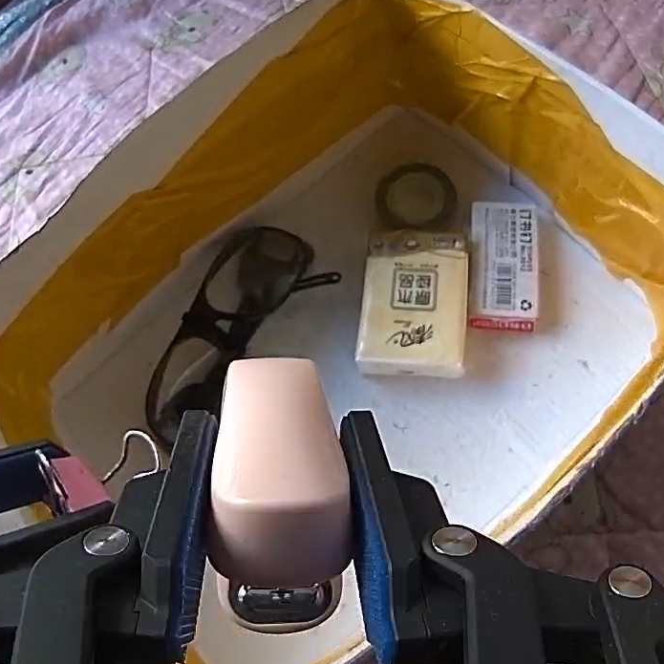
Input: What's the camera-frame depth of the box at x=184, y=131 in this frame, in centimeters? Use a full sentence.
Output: Looking through the camera, the box at x=184, y=131 is about 28.4 centimeters away.
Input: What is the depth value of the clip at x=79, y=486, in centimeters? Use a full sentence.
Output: The z-distance from the camera to the clip at x=79, y=486 is 15.1 centimeters.
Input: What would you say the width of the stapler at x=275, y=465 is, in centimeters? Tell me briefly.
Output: The true width of the stapler at x=275, y=465 is 2.3 centimeters.
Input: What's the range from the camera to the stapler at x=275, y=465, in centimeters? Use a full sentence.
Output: The camera is separated from the stapler at x=275, y=465 by 10.2 centimeters.
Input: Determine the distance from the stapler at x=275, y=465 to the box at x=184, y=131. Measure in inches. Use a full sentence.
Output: Measured point to point, the stapler at x=275, y=465 and the box at x=184, y=131 are 8.5 inches apart.
